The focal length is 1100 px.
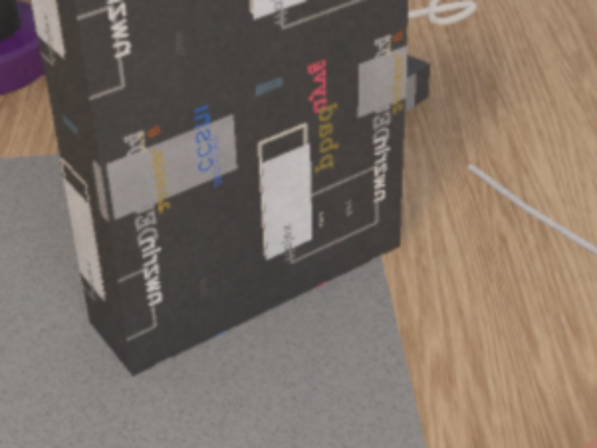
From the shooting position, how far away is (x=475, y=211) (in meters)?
0.737

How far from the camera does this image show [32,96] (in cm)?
86.7

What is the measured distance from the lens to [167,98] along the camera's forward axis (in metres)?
0.536

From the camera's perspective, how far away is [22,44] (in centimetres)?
86.3

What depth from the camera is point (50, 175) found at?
0.779m

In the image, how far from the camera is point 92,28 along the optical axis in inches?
19.27

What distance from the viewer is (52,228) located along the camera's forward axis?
28.75 inches

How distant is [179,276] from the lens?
0.603 meters
